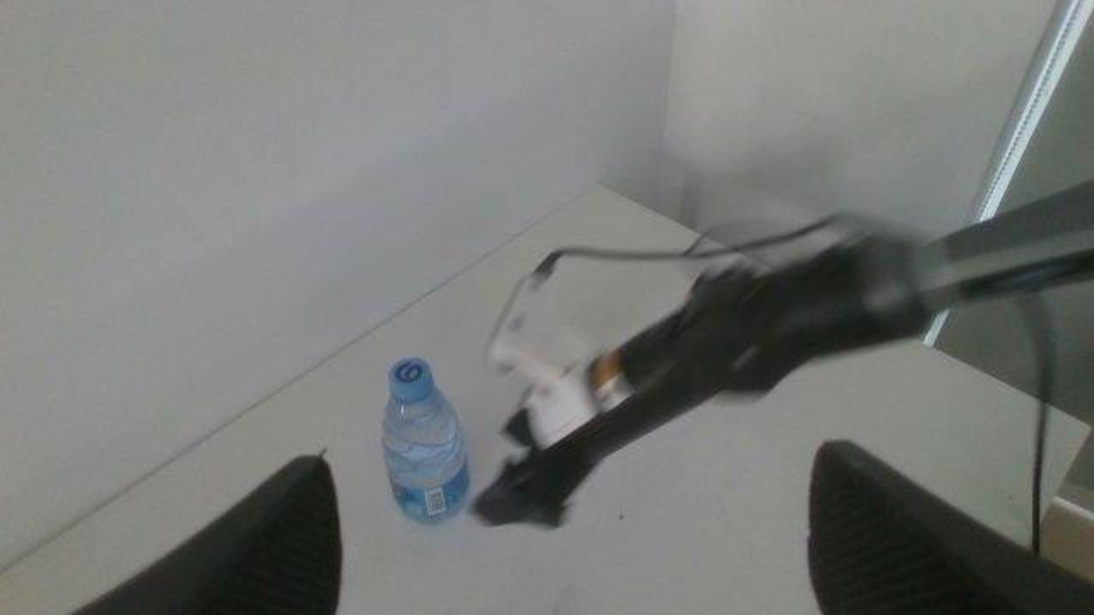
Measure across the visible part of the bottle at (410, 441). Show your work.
True span ≈ 6.1 cm
Opposite edges: (383, 445), (462, 435)
Apparent span = √((462 - 383)² + (445 - 435)²) = 80 px
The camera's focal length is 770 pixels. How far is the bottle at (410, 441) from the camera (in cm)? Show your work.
Depth = focal length · true span / apparent span = 770 · 6.1 / 80 = 58.7 cm
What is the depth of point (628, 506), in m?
0.67
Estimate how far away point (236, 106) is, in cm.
58.8
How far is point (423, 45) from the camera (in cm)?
69.1
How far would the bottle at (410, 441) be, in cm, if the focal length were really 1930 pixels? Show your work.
Depth = focal length · true span / apparent span = 1930 · 6.1 / 80 = 147.2 cm
